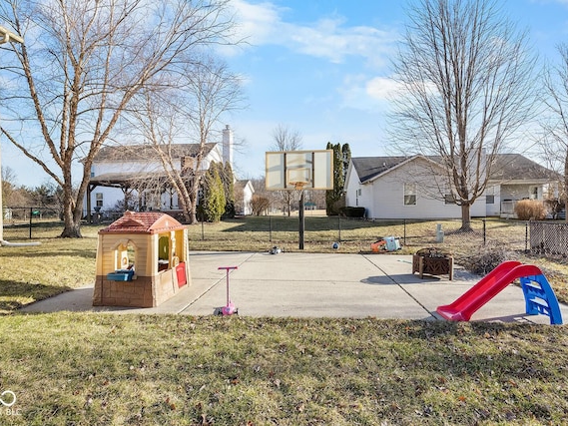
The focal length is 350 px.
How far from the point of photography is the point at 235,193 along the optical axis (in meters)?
36.4

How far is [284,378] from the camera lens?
3125 millimetres

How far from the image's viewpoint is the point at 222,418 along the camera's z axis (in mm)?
2572

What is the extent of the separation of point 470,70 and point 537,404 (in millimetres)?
15861

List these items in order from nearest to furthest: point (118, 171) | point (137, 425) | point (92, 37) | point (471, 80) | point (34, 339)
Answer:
point (137, 425) < point (34, 339) < point (92, 37) < point (471, 80) < point (118, 171)

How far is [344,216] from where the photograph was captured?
2854 cm

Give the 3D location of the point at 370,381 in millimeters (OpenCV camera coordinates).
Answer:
(771, 1498, 3081)

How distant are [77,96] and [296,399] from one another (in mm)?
12678

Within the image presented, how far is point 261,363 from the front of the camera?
3.41 m

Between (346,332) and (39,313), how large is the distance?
14.4 feet

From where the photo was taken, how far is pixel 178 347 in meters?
3.75

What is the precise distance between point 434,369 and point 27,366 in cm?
384

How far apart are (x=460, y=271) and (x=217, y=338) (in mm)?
6671

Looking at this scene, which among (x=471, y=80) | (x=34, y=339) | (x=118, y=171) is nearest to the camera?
(x=34, y=339)

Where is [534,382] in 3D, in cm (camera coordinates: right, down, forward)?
(222, 151, 308)

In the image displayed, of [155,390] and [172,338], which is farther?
[172,338]

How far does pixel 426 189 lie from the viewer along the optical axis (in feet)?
70.3

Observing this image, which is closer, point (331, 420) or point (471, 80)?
point (331, 420)

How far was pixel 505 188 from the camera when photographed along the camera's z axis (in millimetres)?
26764

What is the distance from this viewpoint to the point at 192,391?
9.52ft

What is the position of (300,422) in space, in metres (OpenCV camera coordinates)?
(0.12, 1.53, 2.54)

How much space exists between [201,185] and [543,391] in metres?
24.9
